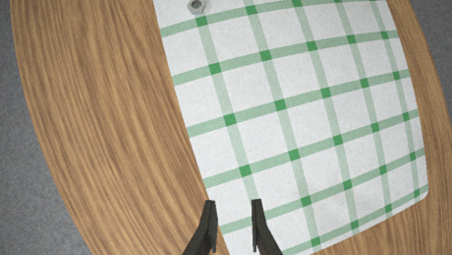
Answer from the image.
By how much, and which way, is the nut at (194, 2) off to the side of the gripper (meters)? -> left 0.042
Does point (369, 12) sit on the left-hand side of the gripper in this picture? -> No.
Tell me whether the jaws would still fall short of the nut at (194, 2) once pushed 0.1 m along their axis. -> Yes.
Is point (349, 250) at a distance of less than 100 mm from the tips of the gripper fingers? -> No.
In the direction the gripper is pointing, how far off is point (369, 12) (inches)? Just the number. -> 7.8
